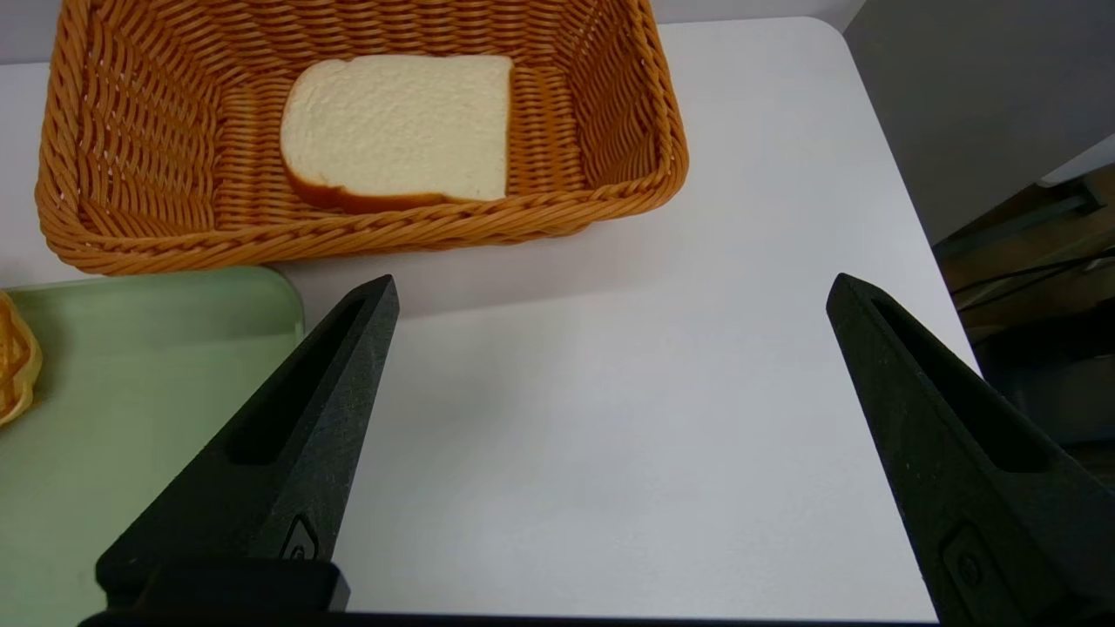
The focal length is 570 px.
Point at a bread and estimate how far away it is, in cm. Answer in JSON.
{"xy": [393, 136], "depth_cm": 32.7}
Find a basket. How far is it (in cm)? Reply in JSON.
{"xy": [164, 197], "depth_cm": 30.0}
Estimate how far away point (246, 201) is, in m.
0.331
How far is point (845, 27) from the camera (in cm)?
47.7
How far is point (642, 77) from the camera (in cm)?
30.0
